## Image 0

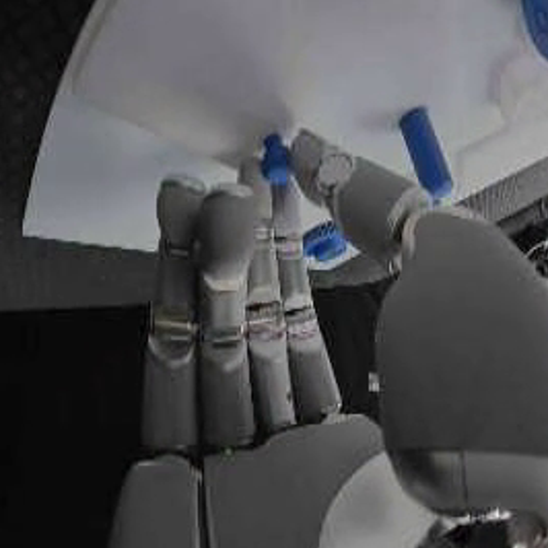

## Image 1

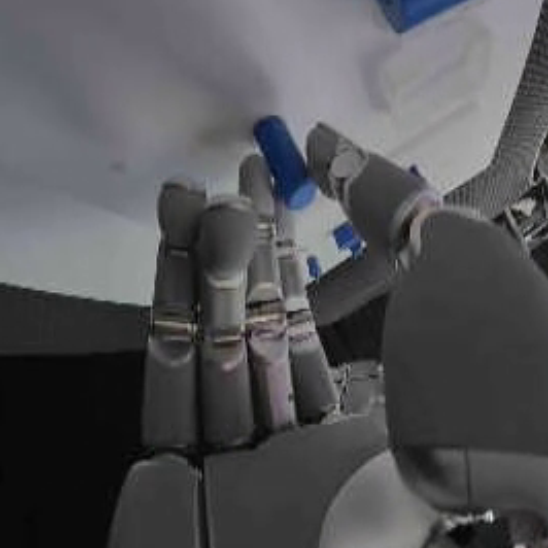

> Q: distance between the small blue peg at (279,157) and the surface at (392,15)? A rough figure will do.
approx. 7 centimetres
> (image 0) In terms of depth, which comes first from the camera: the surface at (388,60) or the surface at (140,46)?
the surface at (140,46)
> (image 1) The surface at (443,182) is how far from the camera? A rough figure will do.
approx. 27 centimetres
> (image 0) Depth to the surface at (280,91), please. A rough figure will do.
approx. 11 centimetres
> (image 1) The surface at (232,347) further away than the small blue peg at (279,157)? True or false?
false
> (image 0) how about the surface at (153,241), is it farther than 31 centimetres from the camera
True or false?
false
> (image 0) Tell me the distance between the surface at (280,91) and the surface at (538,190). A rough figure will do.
approx. 63 centimetres
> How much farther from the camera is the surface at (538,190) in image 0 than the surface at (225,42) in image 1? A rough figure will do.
29 centimetres
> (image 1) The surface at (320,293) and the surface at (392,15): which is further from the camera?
the surface at (320,293)
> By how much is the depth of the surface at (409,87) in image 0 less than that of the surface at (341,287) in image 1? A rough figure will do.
39 centimetres
